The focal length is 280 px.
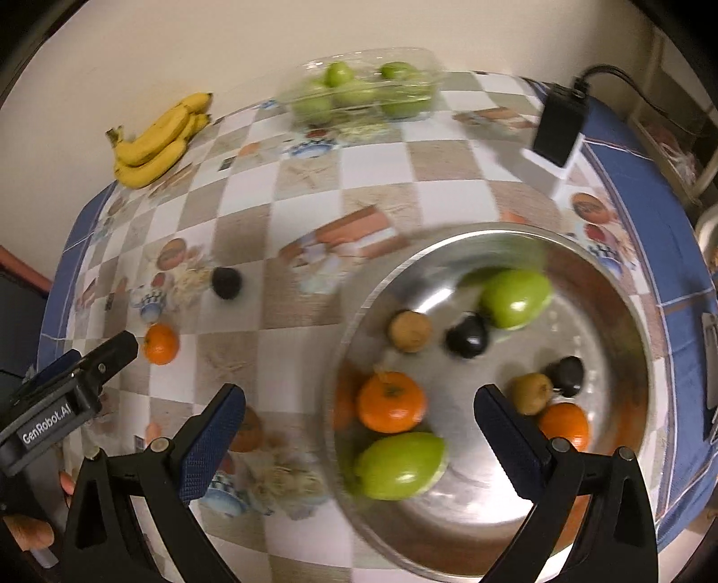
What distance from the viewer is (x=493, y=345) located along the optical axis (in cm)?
16.5

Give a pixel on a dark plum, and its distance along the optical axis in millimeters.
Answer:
[225,283], 198 millimeters

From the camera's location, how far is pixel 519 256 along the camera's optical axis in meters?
0.16

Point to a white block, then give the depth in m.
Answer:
[552,168], 0.170 m

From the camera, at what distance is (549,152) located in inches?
6.42

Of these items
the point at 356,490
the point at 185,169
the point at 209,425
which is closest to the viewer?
the point at 209,425

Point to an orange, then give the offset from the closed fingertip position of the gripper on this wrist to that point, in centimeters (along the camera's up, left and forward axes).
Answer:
(160, 344), offset (0.6, 16.7, 5.8)

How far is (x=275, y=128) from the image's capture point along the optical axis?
287mm

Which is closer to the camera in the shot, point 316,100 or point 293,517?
point 293,517

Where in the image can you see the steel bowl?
[628, 296]

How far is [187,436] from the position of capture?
6.7 cm

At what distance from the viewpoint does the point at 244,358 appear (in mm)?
195

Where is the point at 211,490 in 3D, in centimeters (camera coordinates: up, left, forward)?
(-14.6, 11.7, 16.1)

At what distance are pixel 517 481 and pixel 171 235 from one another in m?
0.36

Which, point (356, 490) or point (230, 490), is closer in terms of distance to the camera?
point (356, 490)

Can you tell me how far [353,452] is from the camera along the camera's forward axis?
0.14 metres

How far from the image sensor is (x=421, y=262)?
16.4cm

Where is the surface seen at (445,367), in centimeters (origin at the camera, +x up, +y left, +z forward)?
(-3.8, -5.6, 16.7)

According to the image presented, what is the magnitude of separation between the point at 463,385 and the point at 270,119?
0.39 metres

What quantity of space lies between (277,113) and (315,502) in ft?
1.45

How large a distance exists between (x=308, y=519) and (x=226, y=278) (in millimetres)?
190
